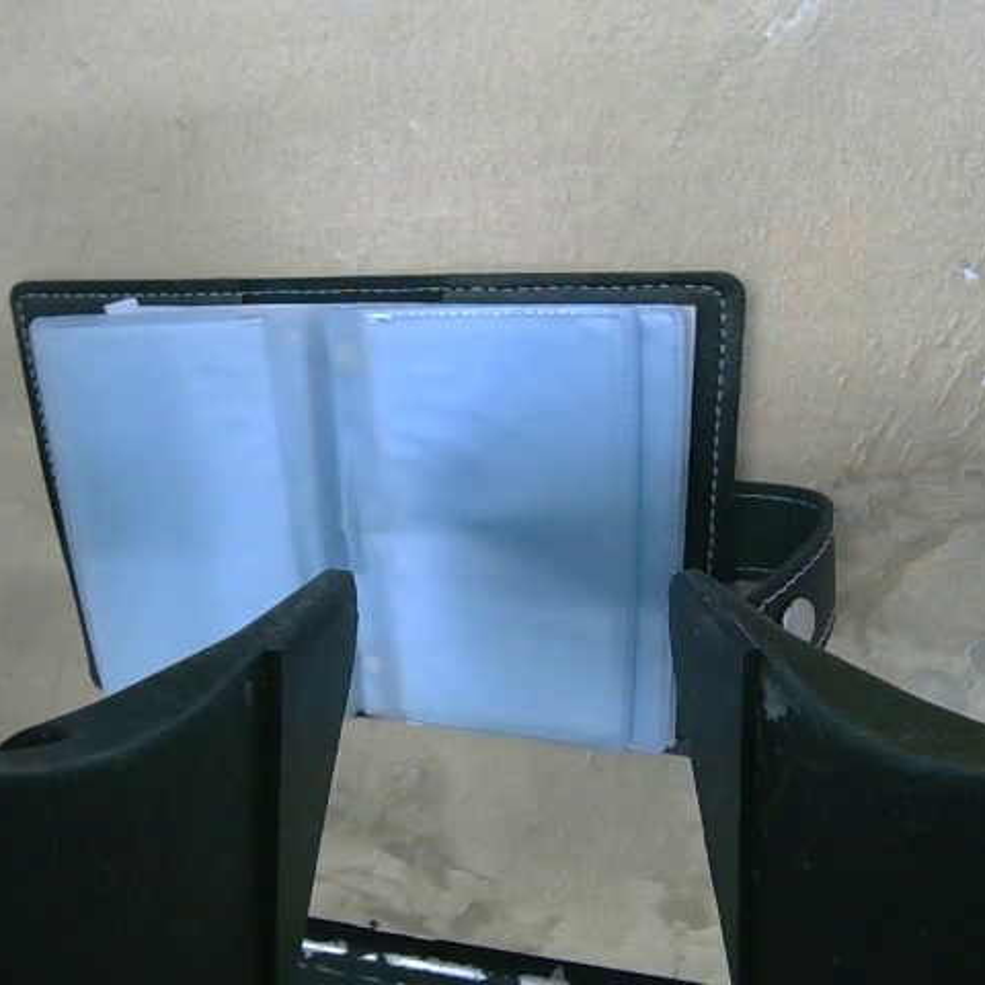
The card holder seen at (507, 450) has a depth from the camera of 16.1 centimeters.
For the card holder seen at (507, 450), the width is 9.8 centimeters.
